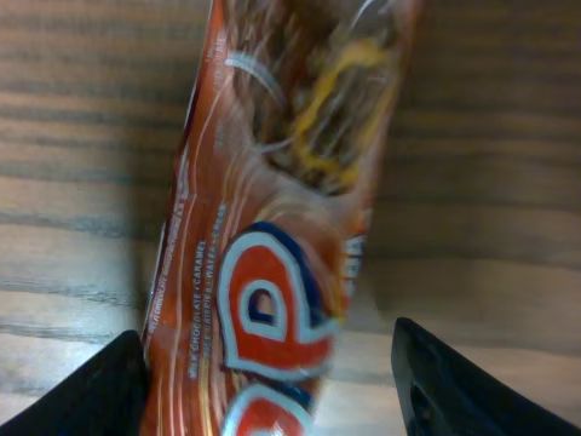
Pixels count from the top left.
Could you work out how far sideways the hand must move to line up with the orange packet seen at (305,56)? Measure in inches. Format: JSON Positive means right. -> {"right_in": 0.4}
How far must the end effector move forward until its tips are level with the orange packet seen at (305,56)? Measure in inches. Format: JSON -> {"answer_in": 0.7}
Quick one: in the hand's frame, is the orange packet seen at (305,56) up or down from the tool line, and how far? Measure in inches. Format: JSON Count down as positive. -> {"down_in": -2.7}
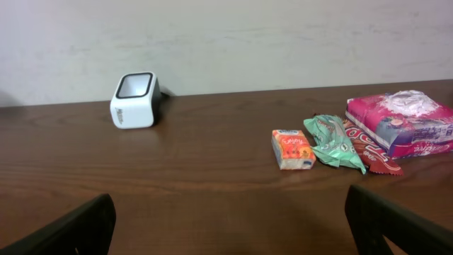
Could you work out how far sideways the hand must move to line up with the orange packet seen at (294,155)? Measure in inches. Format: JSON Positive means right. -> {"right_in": 4.0}
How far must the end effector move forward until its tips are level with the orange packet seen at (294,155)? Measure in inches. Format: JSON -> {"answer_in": 8.6}
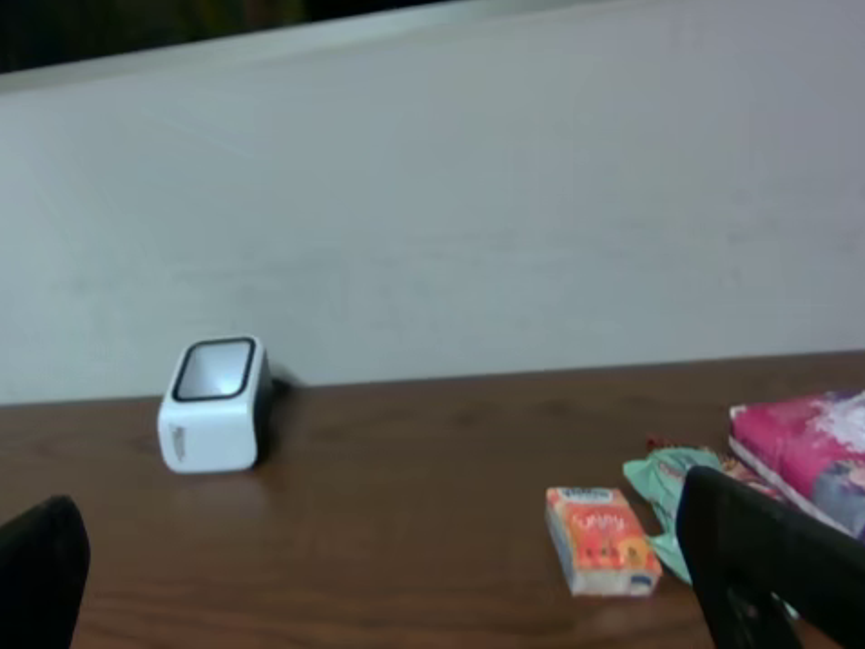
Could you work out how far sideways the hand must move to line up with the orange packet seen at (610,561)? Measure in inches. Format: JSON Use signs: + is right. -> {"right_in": 5.7}
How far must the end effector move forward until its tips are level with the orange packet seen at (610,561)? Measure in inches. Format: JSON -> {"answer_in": 7.3}
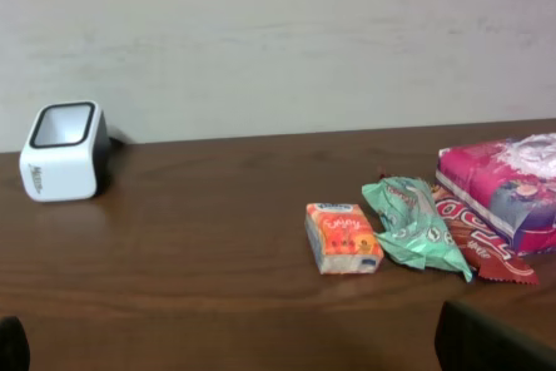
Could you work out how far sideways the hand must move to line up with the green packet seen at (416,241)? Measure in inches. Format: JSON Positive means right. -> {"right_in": 6.3}
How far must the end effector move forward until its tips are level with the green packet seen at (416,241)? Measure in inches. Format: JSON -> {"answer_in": 8.6}
